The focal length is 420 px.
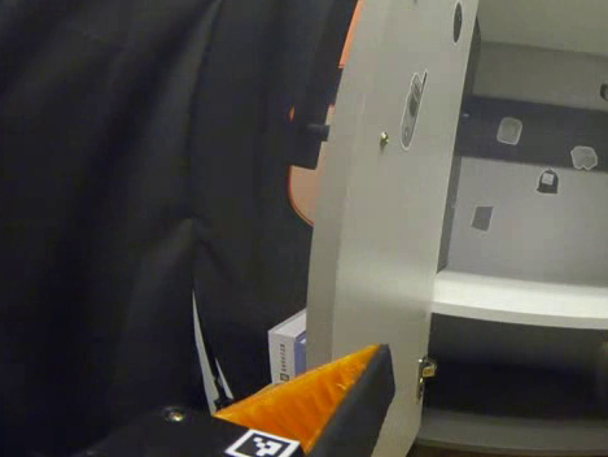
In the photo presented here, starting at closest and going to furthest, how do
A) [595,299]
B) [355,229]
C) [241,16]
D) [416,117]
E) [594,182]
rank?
[355,229], [416,117], [595,299], [594,182], [241,16]

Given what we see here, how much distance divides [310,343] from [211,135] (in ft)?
2.556

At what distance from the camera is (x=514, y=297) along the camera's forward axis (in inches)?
17.86

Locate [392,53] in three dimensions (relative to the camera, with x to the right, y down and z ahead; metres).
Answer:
(0.038, -0.095, 0.181)

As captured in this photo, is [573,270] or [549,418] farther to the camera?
[573,270]

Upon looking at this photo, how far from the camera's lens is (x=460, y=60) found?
0.330 meters

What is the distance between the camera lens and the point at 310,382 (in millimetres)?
133

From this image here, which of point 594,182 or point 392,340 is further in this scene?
point 594,182

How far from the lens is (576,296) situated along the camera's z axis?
1.506 ft

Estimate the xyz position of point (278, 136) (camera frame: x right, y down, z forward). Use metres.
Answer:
(-0.064, -0.223, 0.916)

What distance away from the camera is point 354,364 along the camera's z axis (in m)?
0.148

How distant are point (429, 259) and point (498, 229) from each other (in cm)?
34.0

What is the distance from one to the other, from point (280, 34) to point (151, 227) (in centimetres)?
56.3

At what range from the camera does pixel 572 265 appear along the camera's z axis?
1.916ft

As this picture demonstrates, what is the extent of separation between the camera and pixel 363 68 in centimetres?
16.7

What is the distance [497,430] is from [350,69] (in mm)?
528

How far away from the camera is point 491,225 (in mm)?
637

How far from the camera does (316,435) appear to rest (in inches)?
4.16

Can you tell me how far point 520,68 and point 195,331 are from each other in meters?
0.906

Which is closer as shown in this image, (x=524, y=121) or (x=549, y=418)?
(x=549, y=418)

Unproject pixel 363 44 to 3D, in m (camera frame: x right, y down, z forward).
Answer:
(0.021, -0.091, 0.167)

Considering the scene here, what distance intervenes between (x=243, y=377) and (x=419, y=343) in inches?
27.87

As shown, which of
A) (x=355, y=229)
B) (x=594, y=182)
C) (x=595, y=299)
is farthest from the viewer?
(x=594, y=182)
